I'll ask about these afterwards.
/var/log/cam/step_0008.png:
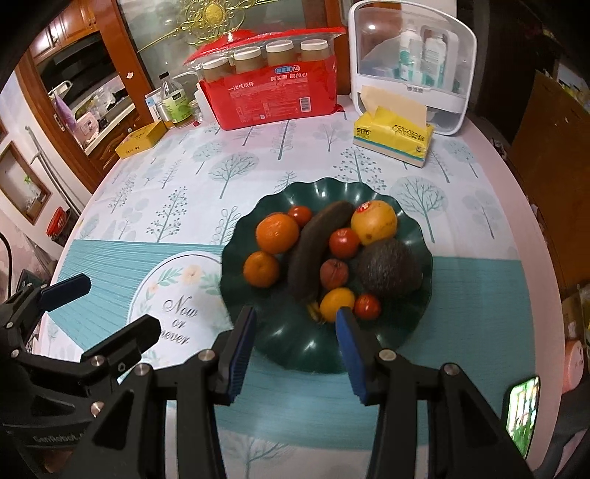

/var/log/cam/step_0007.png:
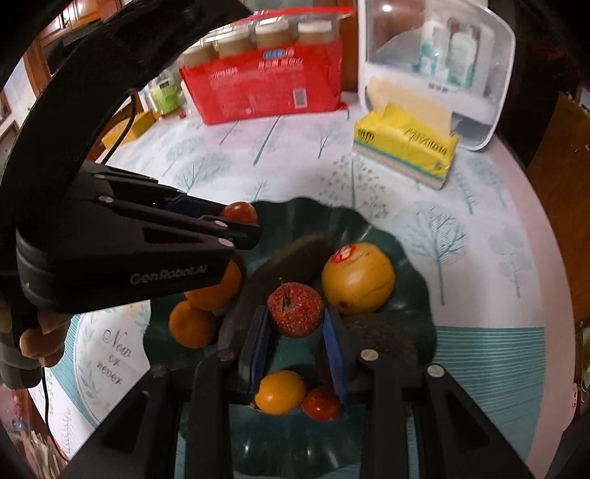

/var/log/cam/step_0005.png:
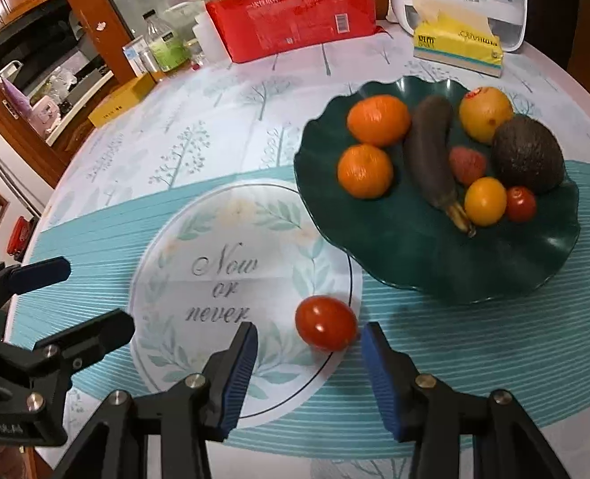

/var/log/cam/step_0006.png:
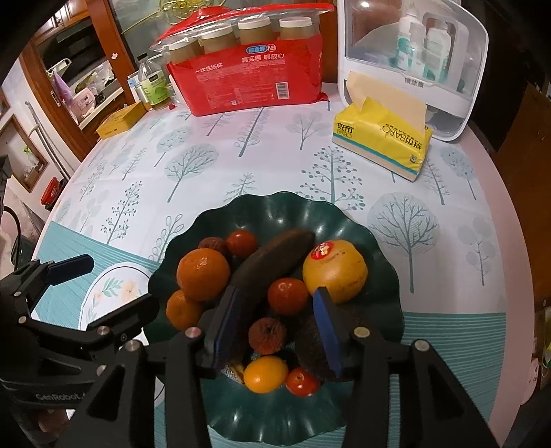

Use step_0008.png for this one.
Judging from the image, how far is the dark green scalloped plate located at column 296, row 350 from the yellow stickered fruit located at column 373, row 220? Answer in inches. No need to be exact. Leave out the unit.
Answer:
6
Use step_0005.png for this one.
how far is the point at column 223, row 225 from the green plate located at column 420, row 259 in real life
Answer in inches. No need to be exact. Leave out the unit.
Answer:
6
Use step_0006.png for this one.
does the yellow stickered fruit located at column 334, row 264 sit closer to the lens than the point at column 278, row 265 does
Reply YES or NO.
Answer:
YES
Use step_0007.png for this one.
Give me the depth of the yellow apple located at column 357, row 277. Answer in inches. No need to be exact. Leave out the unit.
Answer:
5
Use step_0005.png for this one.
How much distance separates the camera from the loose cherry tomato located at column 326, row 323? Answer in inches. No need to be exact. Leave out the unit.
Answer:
5
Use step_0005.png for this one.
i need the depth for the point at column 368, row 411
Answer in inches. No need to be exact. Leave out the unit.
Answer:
5
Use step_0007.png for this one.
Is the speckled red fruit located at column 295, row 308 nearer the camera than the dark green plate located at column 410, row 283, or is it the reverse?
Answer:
speckled red fruit
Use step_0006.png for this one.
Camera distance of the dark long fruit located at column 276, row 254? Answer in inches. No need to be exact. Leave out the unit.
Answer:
7
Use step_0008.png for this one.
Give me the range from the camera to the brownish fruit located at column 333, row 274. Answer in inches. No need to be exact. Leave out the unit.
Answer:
9
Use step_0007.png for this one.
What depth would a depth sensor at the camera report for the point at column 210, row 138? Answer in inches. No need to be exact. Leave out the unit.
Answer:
14
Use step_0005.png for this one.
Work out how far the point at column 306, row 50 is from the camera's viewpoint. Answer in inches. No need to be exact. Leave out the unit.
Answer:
16
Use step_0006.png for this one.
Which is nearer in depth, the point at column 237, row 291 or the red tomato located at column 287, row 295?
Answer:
point at column 237, row 291
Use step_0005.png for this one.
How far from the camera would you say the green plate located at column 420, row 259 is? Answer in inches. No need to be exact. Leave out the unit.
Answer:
6
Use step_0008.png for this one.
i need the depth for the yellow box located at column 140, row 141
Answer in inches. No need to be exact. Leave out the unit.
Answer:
20
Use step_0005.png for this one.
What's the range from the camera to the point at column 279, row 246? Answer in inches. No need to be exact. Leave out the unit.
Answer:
8
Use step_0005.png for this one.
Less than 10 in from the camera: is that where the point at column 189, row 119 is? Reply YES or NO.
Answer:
NO
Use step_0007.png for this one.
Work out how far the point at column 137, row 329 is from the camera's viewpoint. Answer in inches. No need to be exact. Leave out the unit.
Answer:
7
